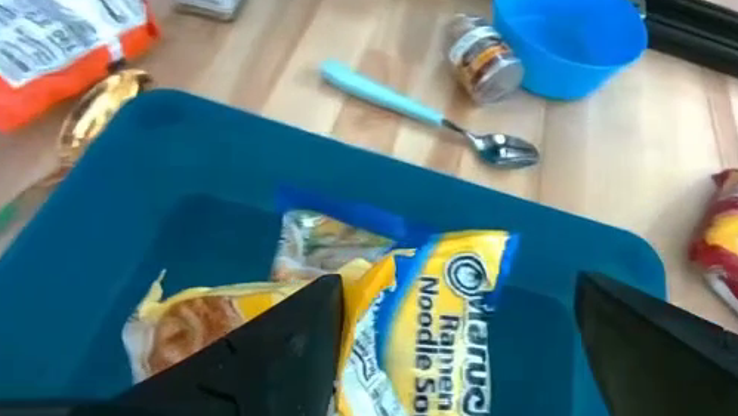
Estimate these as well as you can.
> Starting from the current fingertip position, how should the arm move in the gripper frame to reach the yellow ramen noodle packet at pixel (428,347)?
Left: 0.9 cm / down: 6.0 cm / forward: 6.8 cm.
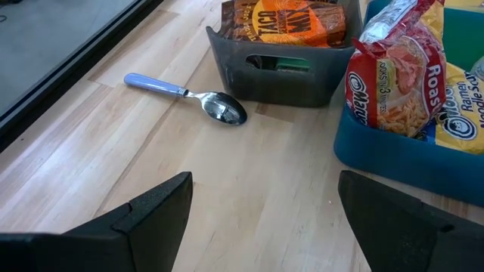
> Starting from the current fingertip position, how should the arm move in the gripper frame to reach the blue-handled spoon?
Left: 7.1 cm / up: 0.8 cm / forward: 17.2 cm.
